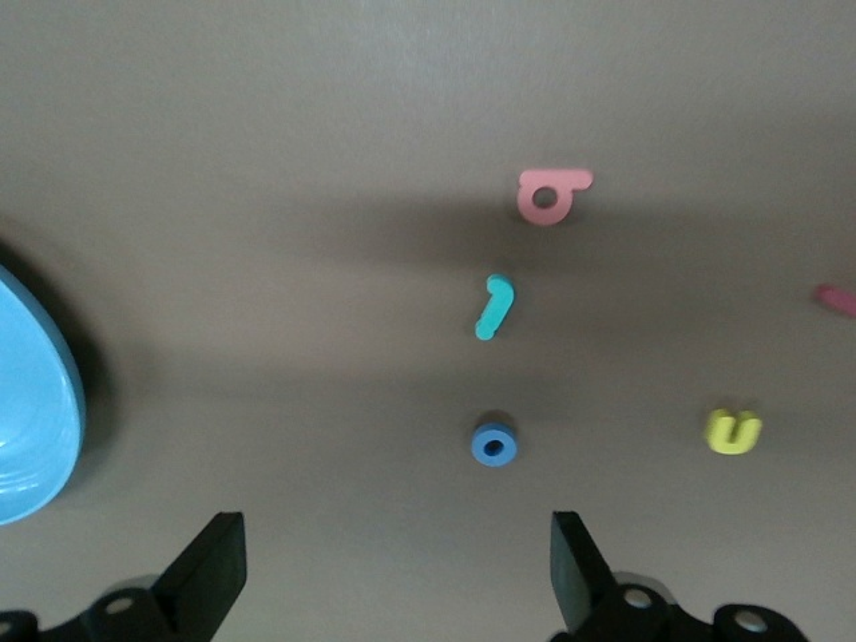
fingertips → the blue plate at (43,407) ... 25 cm
